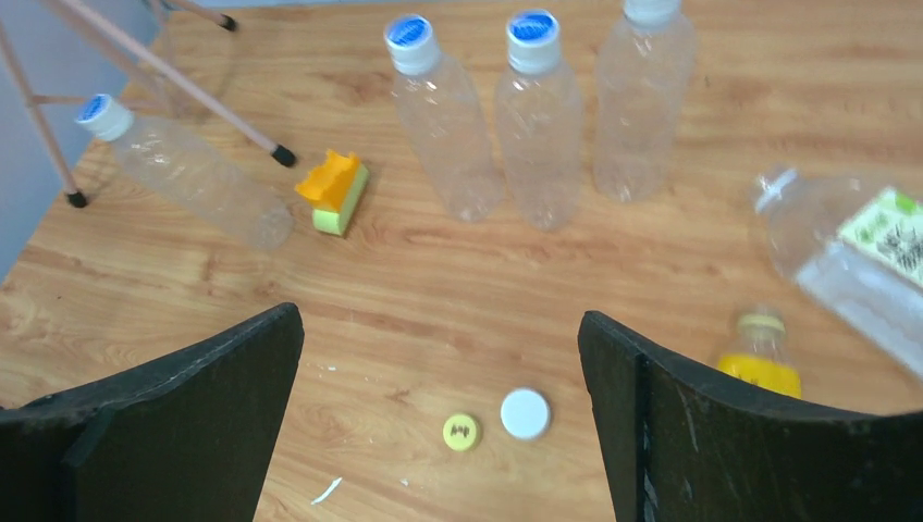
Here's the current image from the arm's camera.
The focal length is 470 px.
Query: Along the camera's axes, how far is it from the yellow bottle located at (754, 361) to the white cap located at (103, 119) in each of left/right, up/down and forward/back? [centimeters]
Result: 47.7 cm to the left, then 17.8 cm up, then 2.4 cm forward.
Query: Can you confirm whether the yellow cap located at (459, 430) is narrower than 7 cm? Return a boolean.
Result: True
Query: In the camera's frame, what displacement brings the white cap located at (103, 119) to where the yellow cap located at (459, 430) is? Give left/right, up/down and forward/back. [centimeters]
Result: 27.0 cm to the right, then 24.7 cm down, then 3.5 cm forward.
